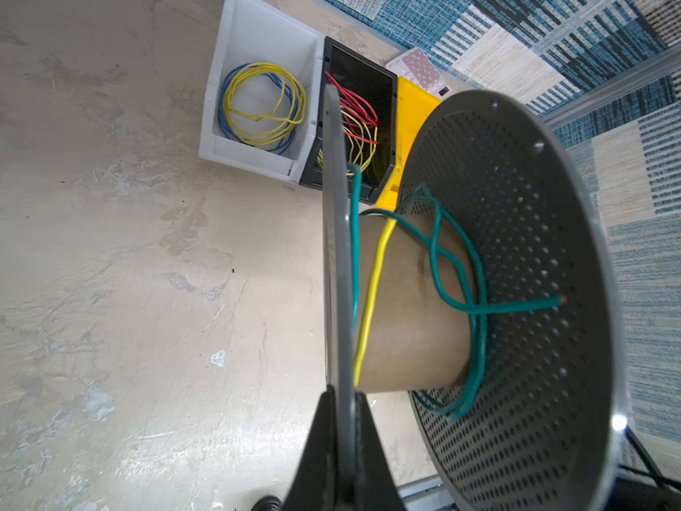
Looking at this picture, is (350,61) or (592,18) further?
(592,18)

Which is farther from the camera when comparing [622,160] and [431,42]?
[622,160]

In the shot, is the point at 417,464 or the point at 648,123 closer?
the point at 417,464

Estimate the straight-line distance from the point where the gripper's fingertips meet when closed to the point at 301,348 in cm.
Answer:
30.1

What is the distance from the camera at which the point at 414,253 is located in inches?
5.27

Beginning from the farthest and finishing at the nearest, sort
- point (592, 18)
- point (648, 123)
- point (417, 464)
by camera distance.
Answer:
point (648, 123) → point (592, 18) → point (417, 464)

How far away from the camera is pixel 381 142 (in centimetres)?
41.5

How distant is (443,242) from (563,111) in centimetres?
86.7

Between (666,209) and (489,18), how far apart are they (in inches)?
19.87

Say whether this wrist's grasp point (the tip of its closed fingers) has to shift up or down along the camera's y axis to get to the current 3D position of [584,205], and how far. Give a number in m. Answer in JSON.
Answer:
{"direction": "up", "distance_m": 0.062}

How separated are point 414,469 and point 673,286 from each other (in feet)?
1.974

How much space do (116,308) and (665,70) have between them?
1.039 m

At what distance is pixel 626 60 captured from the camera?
0.592 m

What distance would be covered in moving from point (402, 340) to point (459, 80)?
72.4 centimetres

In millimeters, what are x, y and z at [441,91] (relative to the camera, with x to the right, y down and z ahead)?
(200, -303, 549)

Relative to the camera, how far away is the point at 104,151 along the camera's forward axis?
314mm

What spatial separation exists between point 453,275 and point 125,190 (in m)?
0.352

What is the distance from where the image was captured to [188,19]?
0.372 metres

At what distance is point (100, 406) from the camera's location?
287 mm

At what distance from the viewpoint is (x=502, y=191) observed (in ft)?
0.374

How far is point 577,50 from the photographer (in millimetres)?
577

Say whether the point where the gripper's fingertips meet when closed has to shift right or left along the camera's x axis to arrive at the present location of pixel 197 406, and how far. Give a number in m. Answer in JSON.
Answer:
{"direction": "left", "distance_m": 0.158}

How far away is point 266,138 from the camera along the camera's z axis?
373 mm

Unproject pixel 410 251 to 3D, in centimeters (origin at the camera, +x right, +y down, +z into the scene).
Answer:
(3.3, -0.2, 13.4)

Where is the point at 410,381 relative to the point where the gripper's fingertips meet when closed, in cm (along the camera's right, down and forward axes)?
(3.1, 0.6, 3.6)

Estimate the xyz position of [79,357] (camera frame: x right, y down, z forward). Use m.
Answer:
(-0.252, 0.092, 0.285)

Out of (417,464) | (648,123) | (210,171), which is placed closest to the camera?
(210,171)
